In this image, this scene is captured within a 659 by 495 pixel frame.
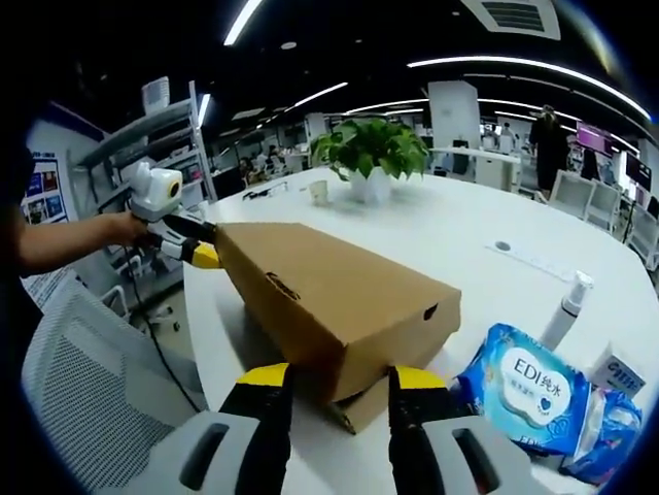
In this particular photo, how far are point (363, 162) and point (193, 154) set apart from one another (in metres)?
1.838

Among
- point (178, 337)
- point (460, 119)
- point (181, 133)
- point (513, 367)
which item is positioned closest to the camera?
point (513, 367)

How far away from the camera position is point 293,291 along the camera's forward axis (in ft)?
0.389

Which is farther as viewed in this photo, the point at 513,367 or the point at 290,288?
the point at 513,367

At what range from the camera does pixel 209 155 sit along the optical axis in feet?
15.489

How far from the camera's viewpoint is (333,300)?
0.114 metres

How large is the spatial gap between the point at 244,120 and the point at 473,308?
677.2cm

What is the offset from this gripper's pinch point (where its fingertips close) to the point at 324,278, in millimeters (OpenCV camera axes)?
(-21, -46, 11)

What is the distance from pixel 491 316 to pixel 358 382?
26.3cm

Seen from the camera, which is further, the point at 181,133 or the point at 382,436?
the point at 181,133

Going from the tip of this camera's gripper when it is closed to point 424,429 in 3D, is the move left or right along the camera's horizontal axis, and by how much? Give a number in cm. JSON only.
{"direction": "right", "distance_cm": 1.7}

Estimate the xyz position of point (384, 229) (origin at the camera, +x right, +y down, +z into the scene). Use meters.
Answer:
(0.112, -0.086, 0.530)

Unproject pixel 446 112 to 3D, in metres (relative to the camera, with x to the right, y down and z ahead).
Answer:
(2.657, -3.768, 3.983)

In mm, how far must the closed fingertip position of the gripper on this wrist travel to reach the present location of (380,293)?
40

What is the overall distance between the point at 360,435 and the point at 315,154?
0.716 m

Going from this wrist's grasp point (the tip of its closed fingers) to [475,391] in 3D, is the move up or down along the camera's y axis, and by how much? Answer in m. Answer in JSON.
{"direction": "down", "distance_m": 0.058}

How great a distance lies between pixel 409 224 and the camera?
0.541m

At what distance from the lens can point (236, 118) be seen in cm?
436.1

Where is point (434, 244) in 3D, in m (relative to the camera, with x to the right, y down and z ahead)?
(0.203, -0.042, 0.438)

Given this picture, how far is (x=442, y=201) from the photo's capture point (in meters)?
0.667

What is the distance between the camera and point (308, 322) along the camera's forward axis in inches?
3.93

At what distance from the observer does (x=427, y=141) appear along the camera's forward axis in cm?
460.2

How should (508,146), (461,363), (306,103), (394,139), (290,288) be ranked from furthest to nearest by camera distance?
(306,103) → (508,146) → (394,139) → (461,363) → (290,288)

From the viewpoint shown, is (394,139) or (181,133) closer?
(394,139)

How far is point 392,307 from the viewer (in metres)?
0.117

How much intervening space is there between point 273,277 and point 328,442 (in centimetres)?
17.0

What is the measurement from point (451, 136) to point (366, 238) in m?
5.569
